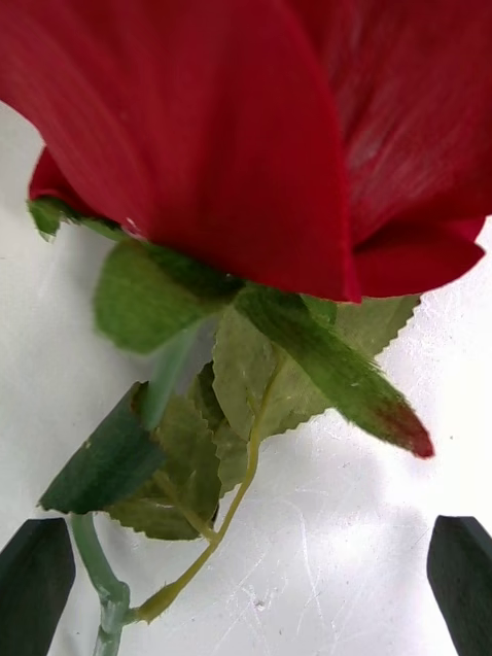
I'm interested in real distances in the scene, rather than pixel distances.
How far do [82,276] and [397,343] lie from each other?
80 mm

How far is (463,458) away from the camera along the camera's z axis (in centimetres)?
11.4

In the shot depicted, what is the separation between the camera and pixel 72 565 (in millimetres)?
97

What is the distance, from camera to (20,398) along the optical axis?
99mm

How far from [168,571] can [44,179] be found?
0.105 metres

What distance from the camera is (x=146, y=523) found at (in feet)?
0.285

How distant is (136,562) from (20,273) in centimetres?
8.4

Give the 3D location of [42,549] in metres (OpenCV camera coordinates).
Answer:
(-0.044, 0.048, 0.085)

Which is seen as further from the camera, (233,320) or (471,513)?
(471,513)

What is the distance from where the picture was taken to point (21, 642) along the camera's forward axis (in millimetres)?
76

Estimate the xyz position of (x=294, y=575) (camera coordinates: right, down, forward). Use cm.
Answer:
(1.4, 7.2, 11.7)

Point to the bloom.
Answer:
(256, 132)

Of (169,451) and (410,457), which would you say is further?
(410,457)

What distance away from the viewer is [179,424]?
0.084 metres

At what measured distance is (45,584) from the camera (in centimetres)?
8.5

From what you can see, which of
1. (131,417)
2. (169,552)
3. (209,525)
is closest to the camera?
(131,417)

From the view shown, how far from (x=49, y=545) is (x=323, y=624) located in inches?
3.39

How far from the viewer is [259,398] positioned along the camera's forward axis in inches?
3.74
